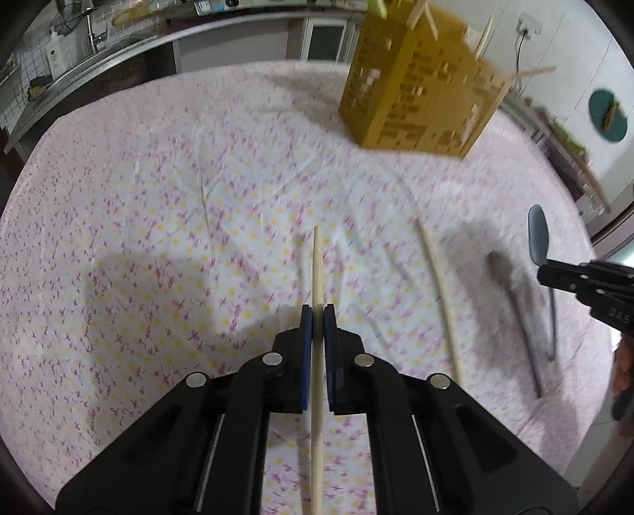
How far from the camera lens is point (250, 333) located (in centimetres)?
12.5

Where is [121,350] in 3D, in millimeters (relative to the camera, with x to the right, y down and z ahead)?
(-114, 57, 101)

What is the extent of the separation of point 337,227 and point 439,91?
0.503 ft

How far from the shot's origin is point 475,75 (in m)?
0.139

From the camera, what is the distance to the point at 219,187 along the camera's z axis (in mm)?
161

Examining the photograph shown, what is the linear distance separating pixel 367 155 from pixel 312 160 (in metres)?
0.053

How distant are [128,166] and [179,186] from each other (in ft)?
0.220

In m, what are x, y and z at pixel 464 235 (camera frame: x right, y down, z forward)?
(0.130, -0.016, 0.186)

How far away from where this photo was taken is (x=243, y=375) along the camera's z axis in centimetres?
6.9

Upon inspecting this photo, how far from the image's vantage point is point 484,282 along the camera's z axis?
168mm

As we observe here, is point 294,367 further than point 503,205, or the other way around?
point 503,205

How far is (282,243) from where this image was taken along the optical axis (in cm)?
15.2

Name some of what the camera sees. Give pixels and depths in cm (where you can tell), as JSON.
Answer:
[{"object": "holder", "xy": [420, 91], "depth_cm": 15.8}, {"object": "flowered tablecloth", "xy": [159, 238], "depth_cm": 13.6}, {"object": "sink", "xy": [91, 52]}, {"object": "wooden chopstick", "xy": [317, 269], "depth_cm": 13.7}, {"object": "blue-grey spoon", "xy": [538, 234]}]

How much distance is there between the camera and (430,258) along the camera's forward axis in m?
0.166

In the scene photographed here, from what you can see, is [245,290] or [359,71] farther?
[359,71]

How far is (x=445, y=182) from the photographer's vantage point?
0.700 feet

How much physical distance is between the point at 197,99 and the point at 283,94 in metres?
0.099

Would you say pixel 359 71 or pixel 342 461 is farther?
pixel 359 71
